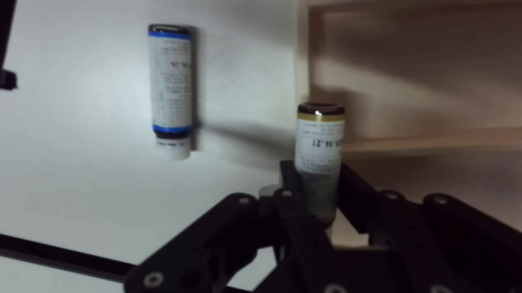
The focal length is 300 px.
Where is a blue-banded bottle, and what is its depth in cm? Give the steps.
Pixel: (170, 81)
Edge pixels: (169, 25), (174, 159)
Size in the image = √((174 - 169)² + (159 - 25)²) = 134 px
Real size ≈ 8.0 cm
Depth = focal length · real size / size in the image = 300 · 8.0 / 134 = 17.9 cm
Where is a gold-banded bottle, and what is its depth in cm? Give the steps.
Pixel: (320, 142)
Edge pixels: (293, 163), (340, 167)
Size in the image = √((340 - 293)² + (167 - 163)²) = 47 px
Real size ≈ 2.4 cm
Depth = focal length · real size / size in the image = 300 · 2.4 / 47 = 15.3 cm
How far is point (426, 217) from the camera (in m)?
0.12
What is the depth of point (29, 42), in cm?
19.0
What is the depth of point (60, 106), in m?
0.20
